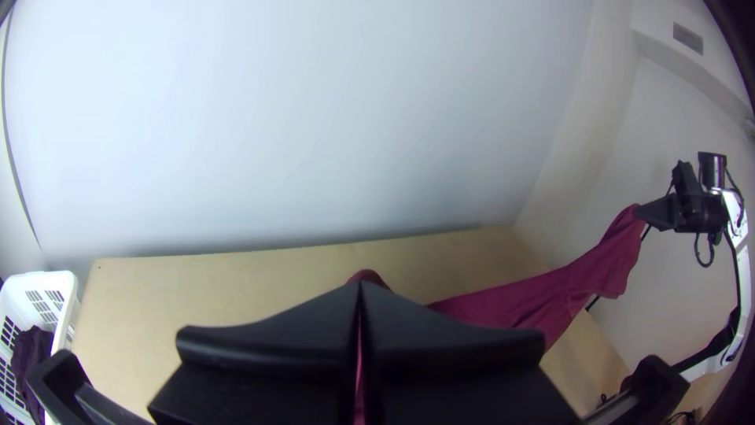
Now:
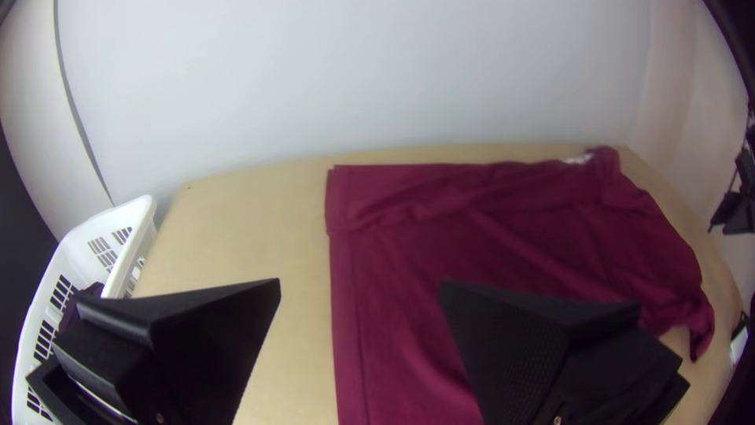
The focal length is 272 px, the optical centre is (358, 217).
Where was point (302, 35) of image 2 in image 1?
[186, 141]
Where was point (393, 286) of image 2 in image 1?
hidden
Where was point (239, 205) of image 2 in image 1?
[135, 295]
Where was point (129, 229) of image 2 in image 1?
[58, 292]
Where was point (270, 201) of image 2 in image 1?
[155, 296]
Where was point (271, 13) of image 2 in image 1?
[163, 118]
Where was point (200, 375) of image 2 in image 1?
on the gripper
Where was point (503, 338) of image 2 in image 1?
on the gripper
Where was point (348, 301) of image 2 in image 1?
hidden
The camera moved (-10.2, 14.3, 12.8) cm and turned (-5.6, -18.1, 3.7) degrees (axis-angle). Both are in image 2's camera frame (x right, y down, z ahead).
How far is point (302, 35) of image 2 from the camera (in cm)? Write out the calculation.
Same point in image 1: (186, 141)
Lens distortion: too large to triangulate
Depth ≈ 40.4 cm
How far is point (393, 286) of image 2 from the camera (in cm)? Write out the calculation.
Same point in image 1: hidden, so can't triangulate
Depth ≈ 25.3 cm
